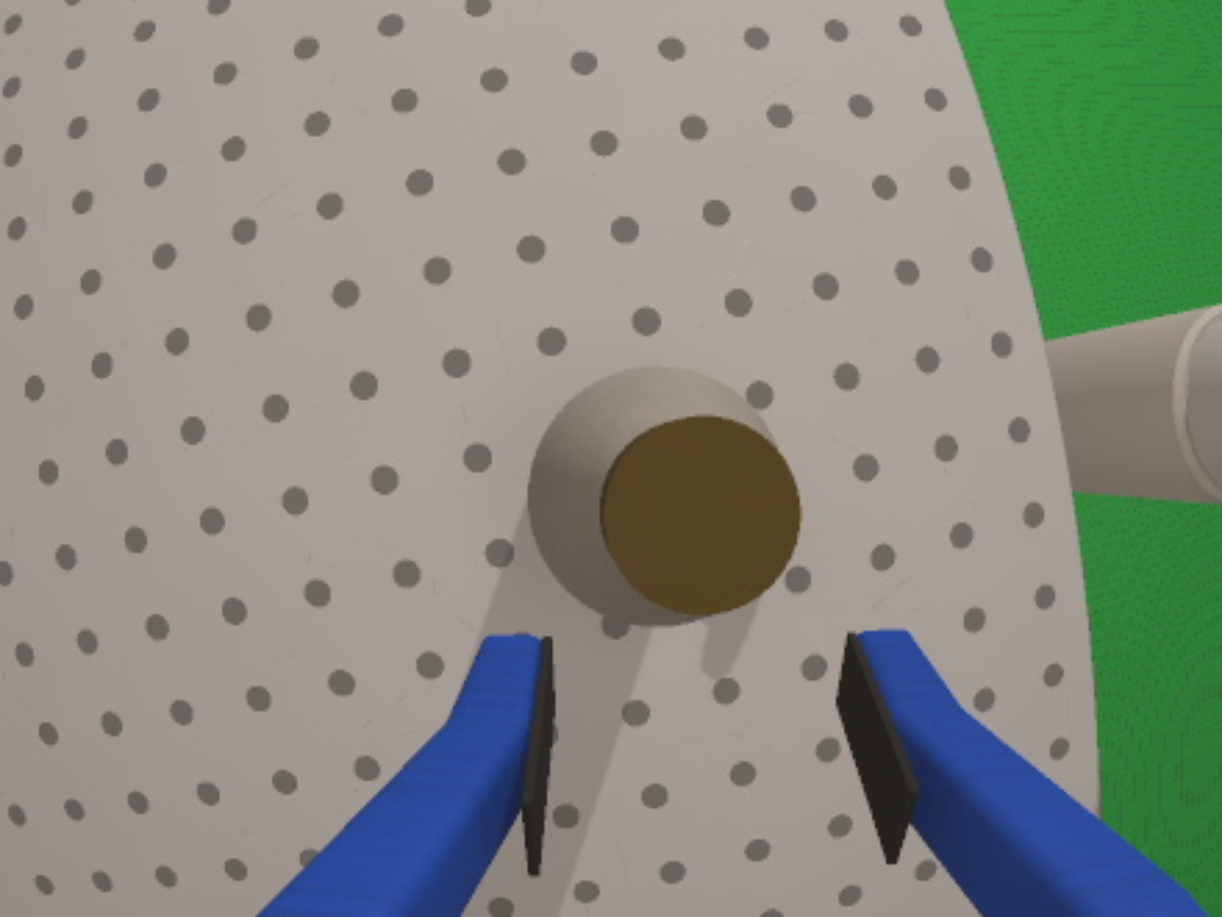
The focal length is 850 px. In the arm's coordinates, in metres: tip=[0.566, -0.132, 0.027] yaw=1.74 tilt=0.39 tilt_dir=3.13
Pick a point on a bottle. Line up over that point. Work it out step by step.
Bottle: at (665, 498)
Spot straight below the gripper: (650, 598)
Gap right in the picture ≈ -0.002 m
Gap up in the picture ≈ 0.021 m
Picture right, in the arm's axes = (cos(yaw), sin(yaw)) = (cos(1.74), sin(1.74)) = (-0.168, 0.986)
Picture up, in the arm's axes = (-sin(yaw), cos(yaw)) = (-0.986, -0.168)
Move = gap right * picture right + gap up * picture up = -0.002 * (-0.168, 0.986) + 0.021 * (-0.986, -0.168) = (-0.020, -0.006) m
Goal = tip + move = (0.566, -0.132) + (-0.020, -0.006) = (0.546, -0.138) m
Length of the move = sqrt((-0.020)^2 + (-0.006)^2) = 0.021 m
Lined up before moving (within 0.02 m)? 0.021 >= 0.02, so no
